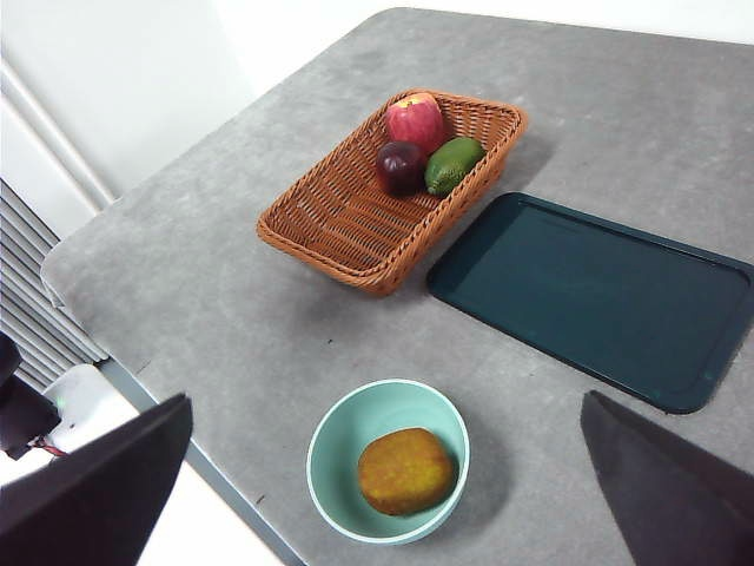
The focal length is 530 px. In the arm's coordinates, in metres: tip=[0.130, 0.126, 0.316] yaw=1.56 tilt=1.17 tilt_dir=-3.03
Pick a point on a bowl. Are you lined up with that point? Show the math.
Bowl: pixel (336, 438)
Where the gripper would land if lowered straight down: below the picture
Gap right in the picture: about -0.112 m
Gap up in the picture: about 0.137 m
Picture right, in the arm's axes = (cos(yaw), sin(yaw)) = (cos(1.56), sin(1.56)) = (0.011, 1.000)
Picture up, in the arm's axes = (-sin(yaw), cos(yaw)) = (-1.000, 0.011)
Move = gap right * picture right + gap up * picture up = -0.112 * (0.011, 1.000) + 0.137 * (-1.000, 0.011) = (-0.138, -0.110) m
New position = tip + move = (0.130, 0.126) + (-0.138, -0.110) = (-0.008, 0.016) m
Distance to move = sqrt((-0.138)^2 + (-0.110)^2) = 0.176 m
Lined up (within 0.02 m)? 0.176 >= 0.02, so no
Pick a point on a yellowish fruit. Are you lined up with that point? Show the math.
Yellowish fruit: pixel (407, 471)
Where the gripper would land if lowered straight down: below the picture
Gap right in the picture: about -0.058 m
Gap up in the picture: about 0.107 m
Picture right, in the arm's axes = (cos(yaw), sin(yaw)) = (cos(1.56), sin(1.56)) = (0.011, 1.000)
Picture up, in the arm's axes = (-sin(yaw), cos(yaw)) = (-1.000, 0.011)
Move = gap right * picture right + gap up * picture up = -0.058 * (0.011, 1.000) + 0.107 * (-1.000, 0.011) = (-0.108, -0.057) m
New position = tip + move = (0.130, 0.126) + (-0.108, -0.057) = (0.022, 0.069) m
Distance to move = sqrt((-0.108)^2 + (-0.057)^2) = 0.122 m
Lined up (within 0.02 m)? 0.122 >= 0.02, so no
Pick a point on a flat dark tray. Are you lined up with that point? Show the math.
Flat dark tray: pixel (595, 296)
Where the gripper would land if lowered straight down: below the picture
Gap right in the picture: about 0.113 m
Gap up in the picture: about 0.265 m
Picture right, in the arm's axes = (cos(yaw), sin(yaw)) = (cos(1.56), sin(1.56)) = (0.011, 1.000)
Picture up, in the arm's axes = (-sin(yaw), cos(yaw)) = (-1.000, 0.011)
Move = gap right * picture right + gap up * picture up = 0.113 * (0.011, 1.000) + 0.265 * (-1.000, 0.011) = (-0.264, 0.116) m
New position = tip + move = (0.130, 0.126) + (-0.264, 0.116) = (-0.134, 0.242) m
Distance to move = sqrt((-0.264)^2 + 0.116^2) = 0.288 m
Lined up (within 0.02 m)? 0.288 >= 0.02, so no
